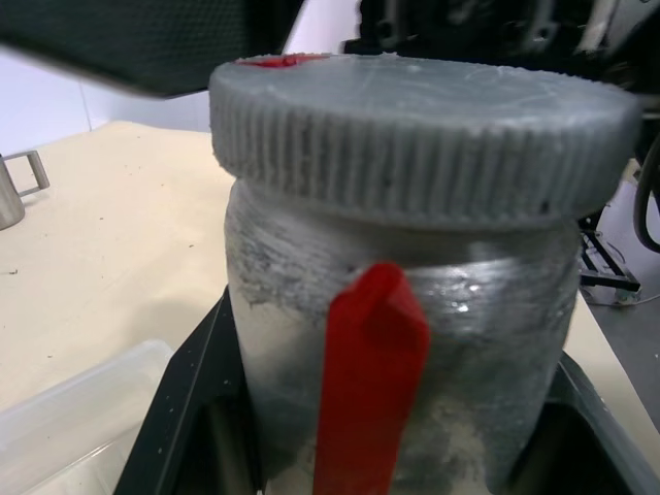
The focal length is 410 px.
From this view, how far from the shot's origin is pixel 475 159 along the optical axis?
49 mm

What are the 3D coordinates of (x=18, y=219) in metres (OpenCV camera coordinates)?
(-0.323, -0.031, 0.413)

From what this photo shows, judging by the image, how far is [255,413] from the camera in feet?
0.204

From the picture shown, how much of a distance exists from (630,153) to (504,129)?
0.022 m

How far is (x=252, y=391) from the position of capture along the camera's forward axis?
2.41 inches

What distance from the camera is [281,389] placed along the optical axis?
0.057 metres

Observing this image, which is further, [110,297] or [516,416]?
[110,297]

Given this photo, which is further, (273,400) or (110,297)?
(110,297)

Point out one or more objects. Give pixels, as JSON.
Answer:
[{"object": "red strip", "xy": [369, 386]}]

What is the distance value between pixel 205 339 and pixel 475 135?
0.170ft

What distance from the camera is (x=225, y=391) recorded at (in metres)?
0.059

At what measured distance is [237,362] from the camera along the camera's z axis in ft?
0.208

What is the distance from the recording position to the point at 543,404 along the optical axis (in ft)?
0.201

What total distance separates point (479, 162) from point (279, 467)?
0.175 ft

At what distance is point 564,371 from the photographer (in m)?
0.065

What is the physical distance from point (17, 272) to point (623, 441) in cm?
44.3

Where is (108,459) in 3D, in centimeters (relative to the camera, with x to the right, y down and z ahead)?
(-12.0, 11.4, 21.6)
